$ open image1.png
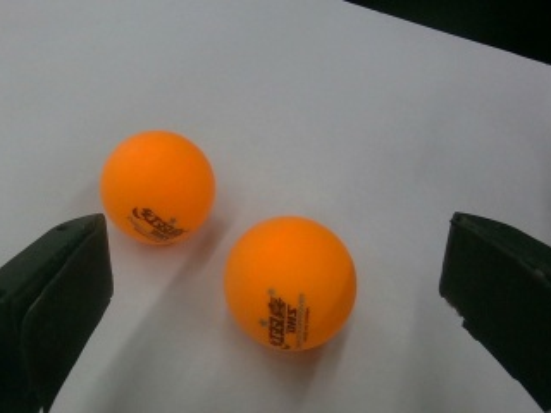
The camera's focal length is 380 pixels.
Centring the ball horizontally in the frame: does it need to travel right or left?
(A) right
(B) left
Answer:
A
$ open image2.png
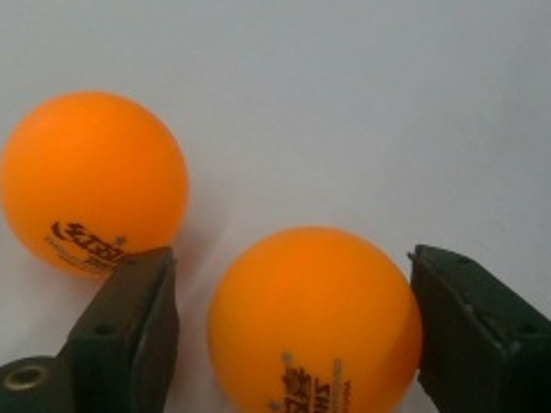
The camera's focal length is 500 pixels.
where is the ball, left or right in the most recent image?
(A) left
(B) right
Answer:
A
